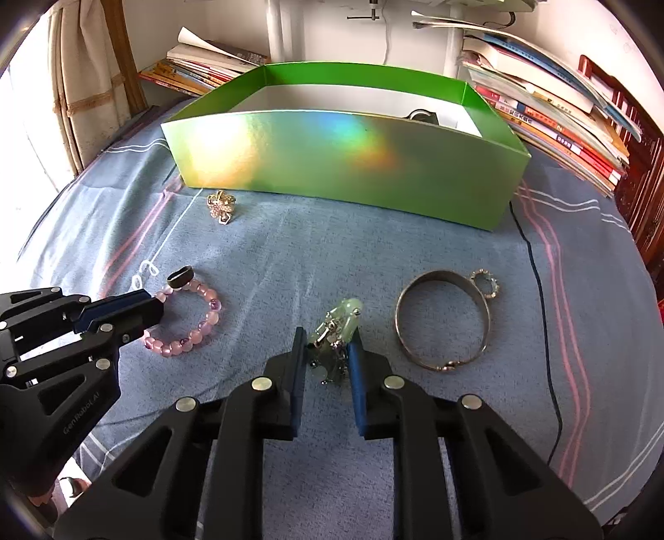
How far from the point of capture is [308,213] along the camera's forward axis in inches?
7.22

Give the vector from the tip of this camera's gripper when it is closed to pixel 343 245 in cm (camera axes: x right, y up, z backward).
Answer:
(0.9, 5.3, -3.7)

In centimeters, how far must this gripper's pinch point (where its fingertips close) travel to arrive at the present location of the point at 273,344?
3.1

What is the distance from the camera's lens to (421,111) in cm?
23.4

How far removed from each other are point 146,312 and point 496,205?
23.9 centimetres

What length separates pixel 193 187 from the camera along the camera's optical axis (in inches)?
8.22

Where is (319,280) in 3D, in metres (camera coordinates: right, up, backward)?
(-0.005, -0.006, -0.152)

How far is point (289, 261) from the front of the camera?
0.528 feet

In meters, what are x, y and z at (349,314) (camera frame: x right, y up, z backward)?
(0.010, -0.021, -0.119)

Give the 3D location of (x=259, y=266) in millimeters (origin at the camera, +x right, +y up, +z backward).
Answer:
(-44, 2, -159)

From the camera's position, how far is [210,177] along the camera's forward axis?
19.5 cm

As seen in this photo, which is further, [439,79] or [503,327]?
[439,79]

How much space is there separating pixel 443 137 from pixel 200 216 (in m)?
0.187

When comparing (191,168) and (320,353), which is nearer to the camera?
(320,353)

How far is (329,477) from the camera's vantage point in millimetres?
90

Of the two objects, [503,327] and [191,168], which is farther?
[191,168]

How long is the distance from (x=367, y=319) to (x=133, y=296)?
0.141 meters

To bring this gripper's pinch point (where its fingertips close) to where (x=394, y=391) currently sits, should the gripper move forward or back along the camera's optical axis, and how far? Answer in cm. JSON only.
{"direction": "back", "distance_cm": 5.7}

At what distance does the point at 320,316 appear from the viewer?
0.139m

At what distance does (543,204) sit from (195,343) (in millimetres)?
328

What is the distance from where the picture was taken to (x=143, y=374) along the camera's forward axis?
115mm

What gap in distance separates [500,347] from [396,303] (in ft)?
0.231

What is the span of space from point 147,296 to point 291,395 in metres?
0.119

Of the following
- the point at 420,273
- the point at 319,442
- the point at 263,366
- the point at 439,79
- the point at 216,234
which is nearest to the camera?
the point at 319,442

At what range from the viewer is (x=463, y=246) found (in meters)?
0.163

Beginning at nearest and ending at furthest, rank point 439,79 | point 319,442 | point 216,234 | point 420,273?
point 319,442
point 420,273
point 216,234
point 439,79

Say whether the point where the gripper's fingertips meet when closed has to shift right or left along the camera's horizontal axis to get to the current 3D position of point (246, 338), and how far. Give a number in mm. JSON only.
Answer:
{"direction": "left", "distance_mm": 46}
